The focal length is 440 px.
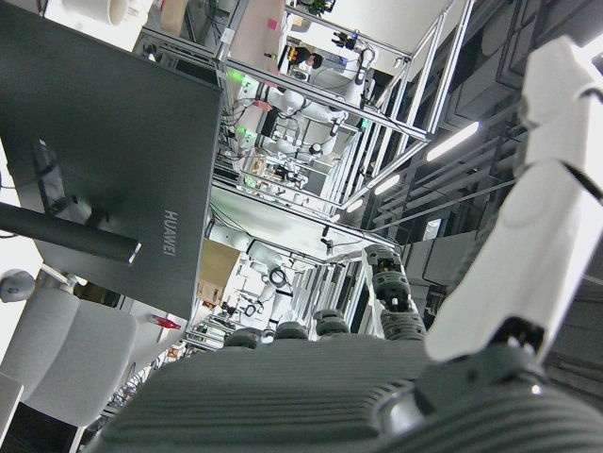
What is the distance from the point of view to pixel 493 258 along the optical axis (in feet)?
0.259

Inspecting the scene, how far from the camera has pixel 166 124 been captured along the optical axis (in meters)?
0.543

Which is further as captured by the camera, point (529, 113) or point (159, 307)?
point (159, 307)

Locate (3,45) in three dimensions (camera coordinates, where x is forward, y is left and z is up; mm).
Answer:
(525, 363, 223)

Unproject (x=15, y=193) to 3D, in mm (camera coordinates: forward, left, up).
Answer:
(770, 509, 63)

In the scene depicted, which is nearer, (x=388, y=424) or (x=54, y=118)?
(x=388, y=424)

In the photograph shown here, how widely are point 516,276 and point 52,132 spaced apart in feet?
2.185

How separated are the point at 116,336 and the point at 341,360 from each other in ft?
6.001

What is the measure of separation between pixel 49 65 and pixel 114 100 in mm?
87

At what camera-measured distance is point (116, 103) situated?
54.2 cm

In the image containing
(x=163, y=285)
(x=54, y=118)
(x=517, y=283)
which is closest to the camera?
(x=517, y=283)

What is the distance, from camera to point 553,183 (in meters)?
0.077

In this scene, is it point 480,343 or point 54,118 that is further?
point 54,118

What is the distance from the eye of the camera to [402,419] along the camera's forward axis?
0.075 metres

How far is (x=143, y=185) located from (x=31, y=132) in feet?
0.560

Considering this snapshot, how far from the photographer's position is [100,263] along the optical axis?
2.614 feet

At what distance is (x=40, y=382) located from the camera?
156.7cm

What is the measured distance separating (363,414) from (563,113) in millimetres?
67

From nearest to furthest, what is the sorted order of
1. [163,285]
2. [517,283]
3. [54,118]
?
[517,283] < [54,118] < [163,285]

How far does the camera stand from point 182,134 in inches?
21.61

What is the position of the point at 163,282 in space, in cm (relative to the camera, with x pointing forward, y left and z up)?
(78.7, 25.1, -9.5)

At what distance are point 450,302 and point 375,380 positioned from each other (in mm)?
22

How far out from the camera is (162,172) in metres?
0.599
